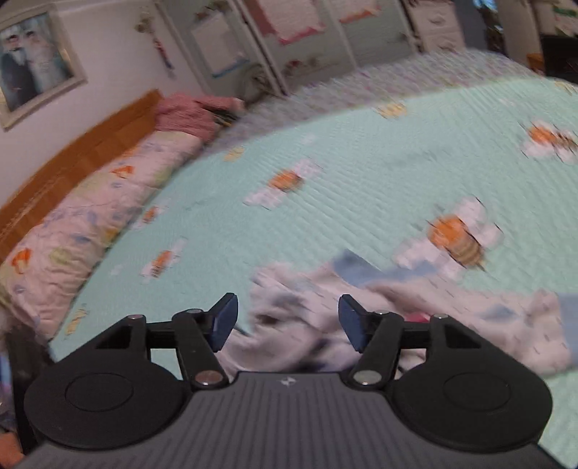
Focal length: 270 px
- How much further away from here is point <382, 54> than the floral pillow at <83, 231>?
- I'd say 41.5 in.
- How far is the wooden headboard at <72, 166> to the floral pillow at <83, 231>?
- Approximately 30.0 in.
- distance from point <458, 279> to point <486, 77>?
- 32.9 in
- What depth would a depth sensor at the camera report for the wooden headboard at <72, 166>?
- I'd say 45.2 in.
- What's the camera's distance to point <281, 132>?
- Approximately 37.2 in.
